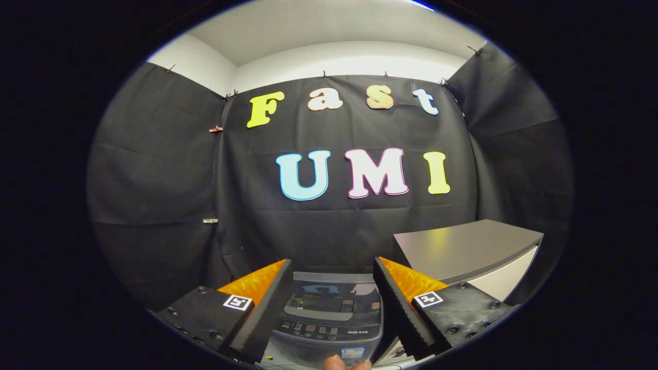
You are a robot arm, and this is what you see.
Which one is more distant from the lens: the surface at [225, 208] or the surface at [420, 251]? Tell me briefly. The surface at [225, 208] is the more distant one.
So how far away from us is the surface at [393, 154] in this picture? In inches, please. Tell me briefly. The depth is 36.8 in.
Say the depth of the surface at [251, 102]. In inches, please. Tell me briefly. 39.8 in, roughly.
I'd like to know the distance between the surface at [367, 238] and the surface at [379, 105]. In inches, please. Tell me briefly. Approximately 38.6 in.
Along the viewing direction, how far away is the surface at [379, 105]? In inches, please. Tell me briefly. It's 38.3 in away.
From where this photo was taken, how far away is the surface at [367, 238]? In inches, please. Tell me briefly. Close to 35.0 in.
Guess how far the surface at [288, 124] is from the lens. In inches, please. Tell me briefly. 38.3 in, roughly.
